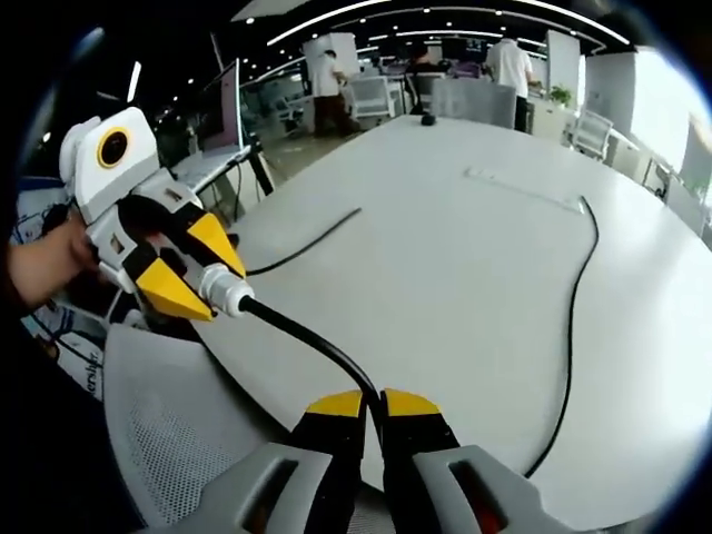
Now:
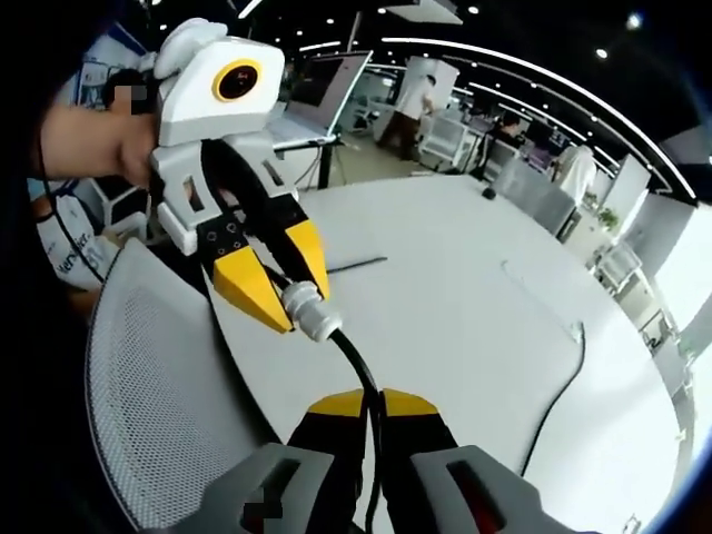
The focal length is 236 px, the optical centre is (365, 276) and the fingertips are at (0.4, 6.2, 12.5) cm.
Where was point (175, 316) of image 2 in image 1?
[173, 370]
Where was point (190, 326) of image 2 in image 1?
[190, 372]
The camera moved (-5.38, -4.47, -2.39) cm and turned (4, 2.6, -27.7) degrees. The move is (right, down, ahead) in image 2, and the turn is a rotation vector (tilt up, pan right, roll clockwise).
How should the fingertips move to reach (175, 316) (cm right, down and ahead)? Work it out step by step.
Same point in image 1: (173, 370)
Lens distortion: too large to triangulate
Depth ≈ 21.6 cm
Right of the camera ≈ -23.4 cm
Down from the camera ≈ 4.9 cm
Offset = (right, down, depth) - fingertips = (-23.4, 4.9, 21.6) - (0.4, 6.2, 12.5) = (-23.8, -1.3, 9.1) cm
Between the fingers? no
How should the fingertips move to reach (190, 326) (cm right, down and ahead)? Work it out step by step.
Same point in image 1: (190, 372)
Lens distortion: too large to triangulate
Depth ≈ 24.0 cm
Right of the camera ≈ -22.8 cm
Down from the camera ≈ 6.6 cm
Offset = (right, down, depth) - fingertips = (-22.8, 6.6, 24.0) - (0.4, 6.2, 12.5) = (-23.2, 0.4, 11.5) cm
Between the fingers? no
